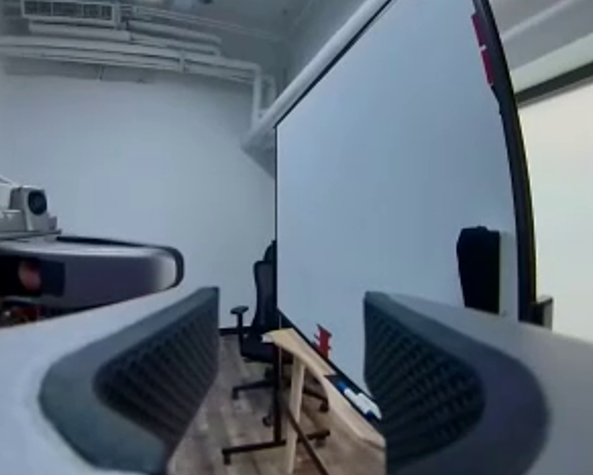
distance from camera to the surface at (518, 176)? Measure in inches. ~14.2in
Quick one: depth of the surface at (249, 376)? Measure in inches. ~111.9in
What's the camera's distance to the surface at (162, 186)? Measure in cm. ~326.2cm
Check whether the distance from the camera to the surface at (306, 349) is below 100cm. no
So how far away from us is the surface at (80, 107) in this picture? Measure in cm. ~287.3cm
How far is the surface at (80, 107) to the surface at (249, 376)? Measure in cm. ~335.5cm
